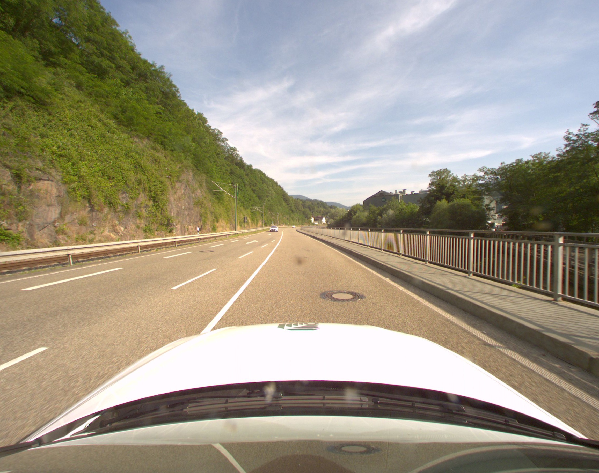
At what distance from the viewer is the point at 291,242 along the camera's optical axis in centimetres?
2121

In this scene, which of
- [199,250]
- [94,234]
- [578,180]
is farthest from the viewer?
[578,180]

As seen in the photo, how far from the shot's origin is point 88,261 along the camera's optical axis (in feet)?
33.5

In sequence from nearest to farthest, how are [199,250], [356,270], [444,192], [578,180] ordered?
[356,270]
[199,250]
[578,180]
[444,192]

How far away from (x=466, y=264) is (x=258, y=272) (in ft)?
19.3

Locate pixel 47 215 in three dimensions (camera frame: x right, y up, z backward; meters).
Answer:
(-15.63, 1.31, -15.20)

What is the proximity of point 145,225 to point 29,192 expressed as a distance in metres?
11.0

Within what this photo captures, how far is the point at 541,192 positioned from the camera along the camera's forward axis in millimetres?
31844

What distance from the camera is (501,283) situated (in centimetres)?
559

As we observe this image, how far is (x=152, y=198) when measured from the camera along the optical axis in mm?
27110

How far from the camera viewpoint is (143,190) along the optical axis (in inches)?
1002

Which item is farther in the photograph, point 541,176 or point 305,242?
point 541,176

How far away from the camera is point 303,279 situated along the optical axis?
686cm

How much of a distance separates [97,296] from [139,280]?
5.15 feet

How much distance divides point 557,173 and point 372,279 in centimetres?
3801

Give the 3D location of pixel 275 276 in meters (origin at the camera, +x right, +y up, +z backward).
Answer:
(-0.69, -1.13, -7.16)

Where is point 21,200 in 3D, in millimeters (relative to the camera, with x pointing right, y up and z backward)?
(-15279, 1931, -13413)

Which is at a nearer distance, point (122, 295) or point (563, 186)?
point (122, 295)

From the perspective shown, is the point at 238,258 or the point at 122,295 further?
the point at 238,258

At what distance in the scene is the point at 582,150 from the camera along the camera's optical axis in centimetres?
3356

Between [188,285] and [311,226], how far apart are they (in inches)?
1788

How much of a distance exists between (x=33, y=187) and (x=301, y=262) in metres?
16.7

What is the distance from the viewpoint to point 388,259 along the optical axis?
30.3 feet
